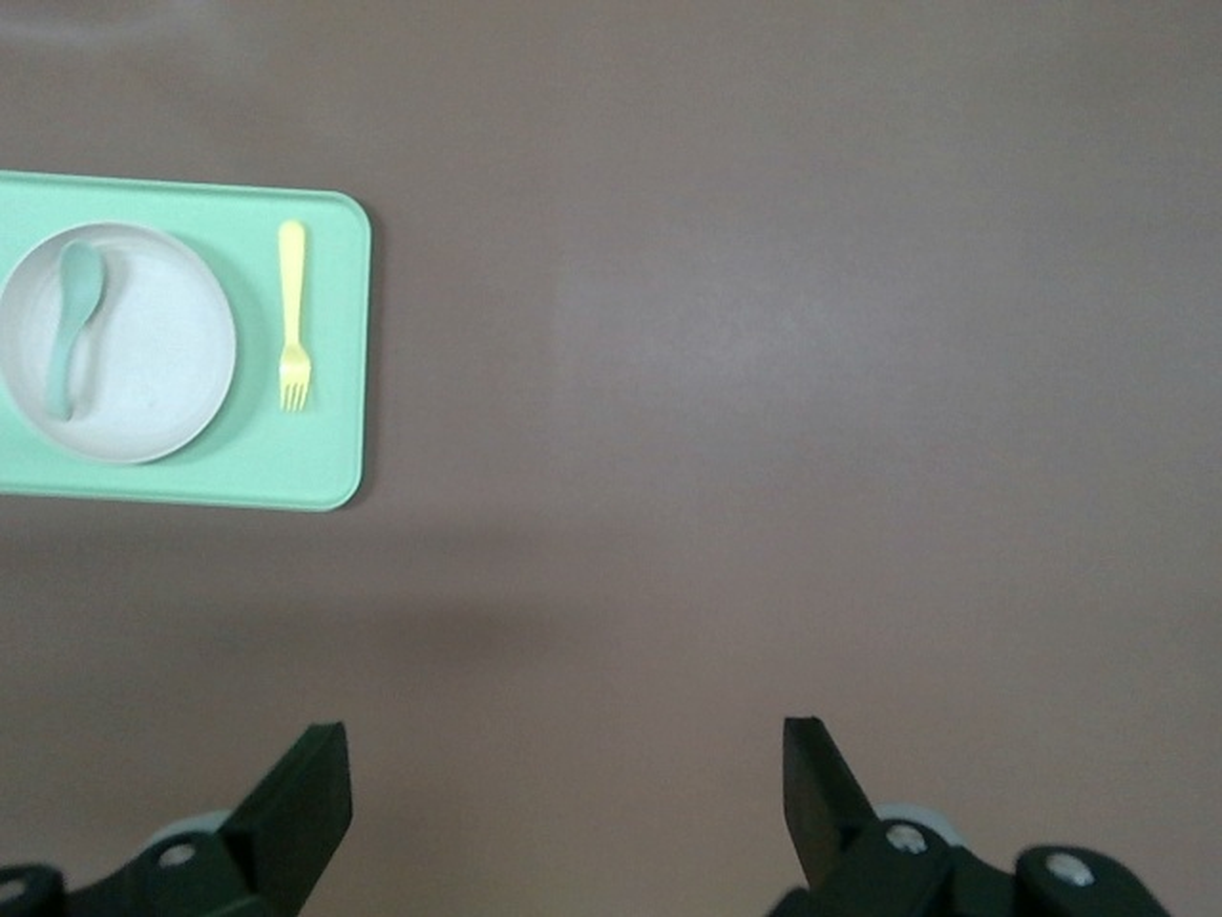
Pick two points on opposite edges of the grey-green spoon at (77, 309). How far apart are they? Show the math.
Actual size ≈ 14.8 cm
Opposite edges: (66, 419), (85, 243)
Apparent size = √((85 − 66)² + (419 − 243)²) = 177 px
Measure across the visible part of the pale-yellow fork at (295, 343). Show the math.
Actual size ≈ 16.0 cm
Opposite edges: (294, 220), (296, 411)
Apparent size = √((296 − 294)² + (411 − 220)²) = 191 px
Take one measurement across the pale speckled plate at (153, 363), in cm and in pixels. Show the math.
Actual size ≈ 19.9 cm
Opposite edges: (118, 222), (118, 463)
Apparent size = 463 − 222 = 241 px
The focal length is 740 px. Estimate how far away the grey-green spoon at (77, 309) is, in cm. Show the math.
Distance = focal length × actual size ÷ apparent size = 740 × 14.8 ÷ 177 = 61.9 cm
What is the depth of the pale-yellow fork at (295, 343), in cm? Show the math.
Distance = focal length × actual size ÷ apparent size = 740 × 16.0 ÷ 191 = 62.0 cm
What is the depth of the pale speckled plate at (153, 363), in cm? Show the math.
Distance = focal length × actual size ÷ apparent size = 740 × 19.9 ÷ 241 = 61.1 cm
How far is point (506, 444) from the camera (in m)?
0.633
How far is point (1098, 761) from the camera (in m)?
0.652
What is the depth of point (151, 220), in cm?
61.8
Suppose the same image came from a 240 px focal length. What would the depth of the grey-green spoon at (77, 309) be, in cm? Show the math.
Distance = focal length × actual size ÷ apparent size = 240 × 14.8 ÷ 177 = 20.1 cm
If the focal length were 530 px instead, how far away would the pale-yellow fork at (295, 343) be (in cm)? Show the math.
Distance = focal length × actual size ÷ apparent size = 530 × 16.0 ÷ 191 = 44.4 cm
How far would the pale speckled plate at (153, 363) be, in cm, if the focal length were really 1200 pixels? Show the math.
Distance = focal length × actual size ÷ apparent size = 1200 × 19.9 ÷ 241 = 99.1 cm
